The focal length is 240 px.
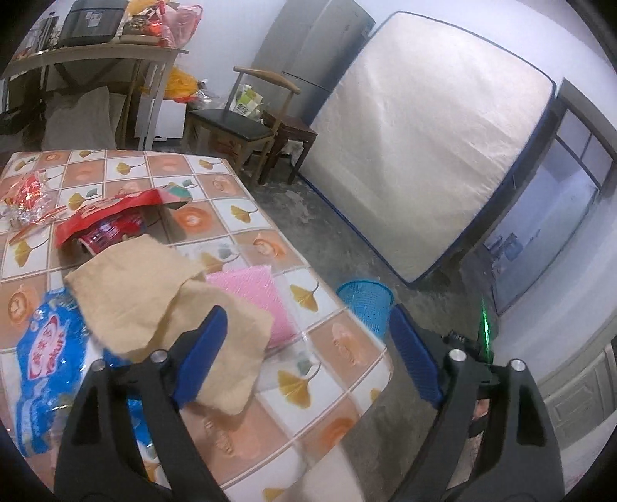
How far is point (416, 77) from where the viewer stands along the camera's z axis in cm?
122.1

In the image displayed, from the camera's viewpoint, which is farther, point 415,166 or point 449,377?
point 415,166

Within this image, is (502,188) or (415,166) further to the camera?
(415,166)

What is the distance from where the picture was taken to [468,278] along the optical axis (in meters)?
2.206

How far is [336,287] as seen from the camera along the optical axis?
1149 millimetres

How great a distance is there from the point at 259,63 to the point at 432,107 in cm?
151.2

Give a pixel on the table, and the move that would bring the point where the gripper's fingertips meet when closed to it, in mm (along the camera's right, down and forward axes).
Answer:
(239, 216), offset (-125, -89, 283)

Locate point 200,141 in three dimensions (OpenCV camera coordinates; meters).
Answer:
(-0.711, -0.685, 1.325)

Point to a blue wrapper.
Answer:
[42, 348]

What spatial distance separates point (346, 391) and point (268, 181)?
155.6 centimetres

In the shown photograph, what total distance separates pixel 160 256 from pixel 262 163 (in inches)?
52.99

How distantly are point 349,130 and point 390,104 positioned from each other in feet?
1.230

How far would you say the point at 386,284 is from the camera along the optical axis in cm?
136.3

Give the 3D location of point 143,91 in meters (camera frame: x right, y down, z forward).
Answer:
(-1.223, -1.147, 1.138)

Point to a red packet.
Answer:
(104, 224)

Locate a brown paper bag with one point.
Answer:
(154, 301)

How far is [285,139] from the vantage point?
54.03 inches

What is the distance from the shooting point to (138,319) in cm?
15.1

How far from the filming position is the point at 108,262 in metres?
0.167

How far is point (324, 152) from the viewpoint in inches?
69.25
